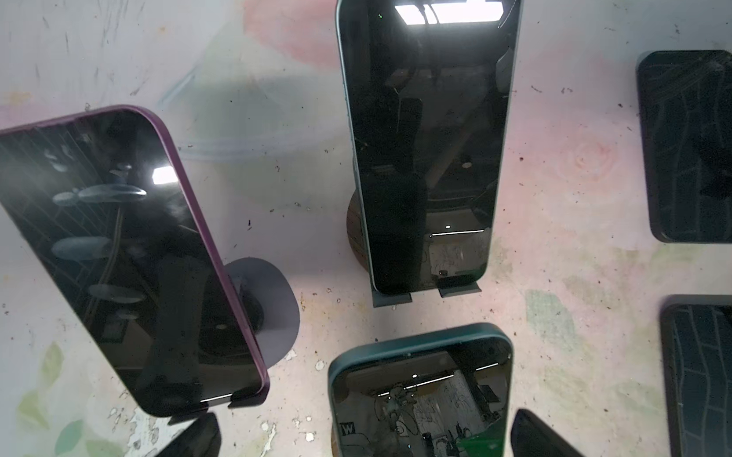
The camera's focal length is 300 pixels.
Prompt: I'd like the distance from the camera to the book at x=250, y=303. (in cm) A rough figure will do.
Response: Not in frame

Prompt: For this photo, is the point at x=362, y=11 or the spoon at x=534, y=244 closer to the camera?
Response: Not in view

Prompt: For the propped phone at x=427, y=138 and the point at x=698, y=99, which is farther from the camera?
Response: point at x=698, y=99

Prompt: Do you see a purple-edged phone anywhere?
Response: Yes

